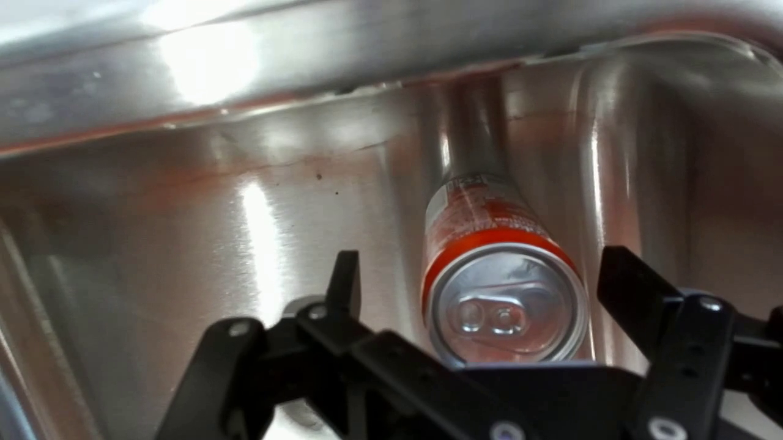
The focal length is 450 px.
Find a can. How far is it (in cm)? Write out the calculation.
Location: (504, 297)
Endpoints: (424, 272), (572, 262)
Size in pixels = √((572 - 424)² + (272 - 262)²) = 148 px
True size ≈ 4.8 cm
Depth = focal length × true size / size in pixels = 450 × 4.8 / 148 = 14.6 cm
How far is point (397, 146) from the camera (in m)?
0.23
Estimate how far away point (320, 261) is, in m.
0.26
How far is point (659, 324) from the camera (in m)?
0.13
